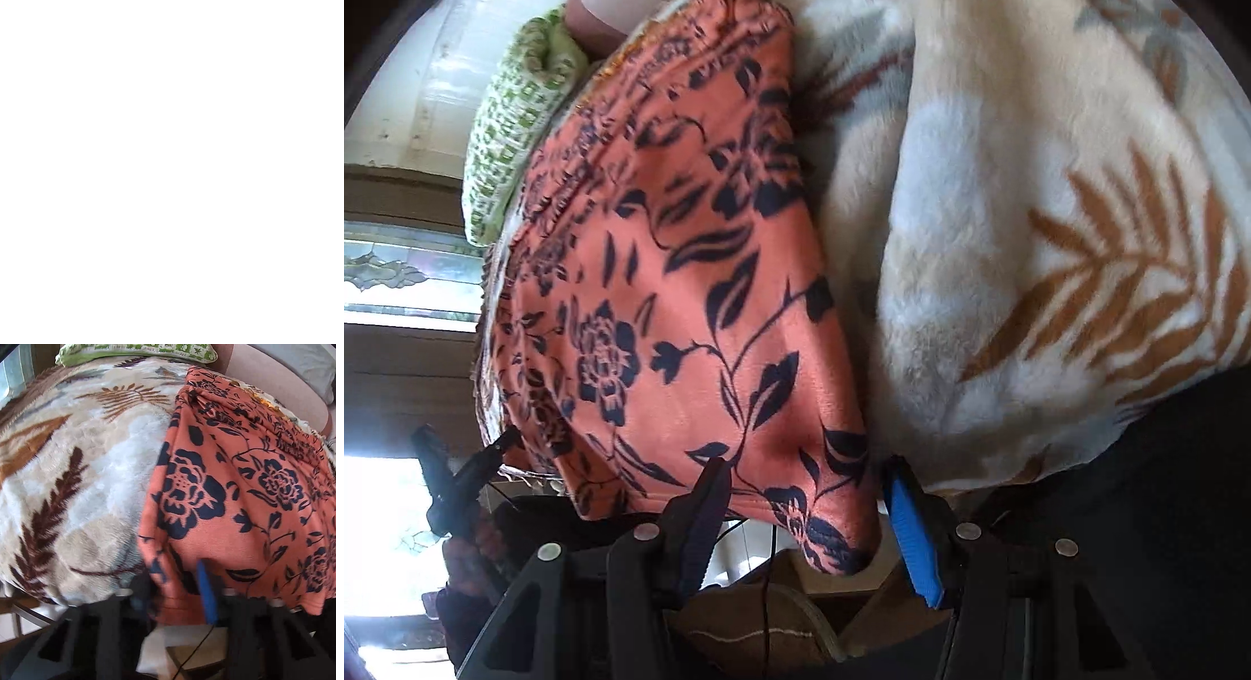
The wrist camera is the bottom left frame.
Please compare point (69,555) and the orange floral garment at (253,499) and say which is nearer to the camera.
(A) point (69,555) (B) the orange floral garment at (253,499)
(A)
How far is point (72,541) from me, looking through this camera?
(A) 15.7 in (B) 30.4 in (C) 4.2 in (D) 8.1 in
(C)
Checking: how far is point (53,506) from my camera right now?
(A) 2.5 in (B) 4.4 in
(B)
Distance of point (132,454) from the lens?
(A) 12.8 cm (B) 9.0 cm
(A)
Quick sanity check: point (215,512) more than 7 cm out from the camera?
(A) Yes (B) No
(A)
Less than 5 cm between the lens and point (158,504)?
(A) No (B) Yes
(A)
